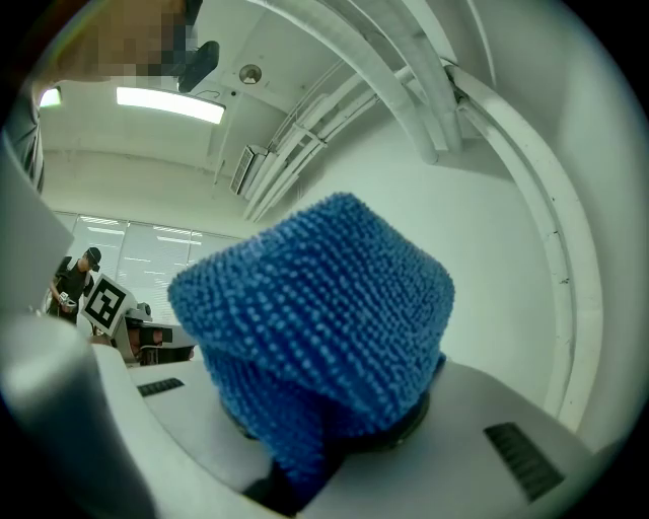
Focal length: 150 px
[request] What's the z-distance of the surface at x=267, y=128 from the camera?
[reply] 1.65 m.
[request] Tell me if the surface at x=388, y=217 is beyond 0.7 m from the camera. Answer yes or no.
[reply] Yes.
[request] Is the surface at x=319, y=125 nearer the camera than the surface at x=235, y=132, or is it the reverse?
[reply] The surface at x=319, y=125.
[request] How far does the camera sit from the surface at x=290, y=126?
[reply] 1.49 m.
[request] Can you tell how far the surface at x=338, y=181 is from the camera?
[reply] 1.56 m.
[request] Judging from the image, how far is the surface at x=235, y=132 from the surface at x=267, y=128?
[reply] 0.48 m.
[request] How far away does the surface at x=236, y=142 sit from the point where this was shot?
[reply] 1.78 m.
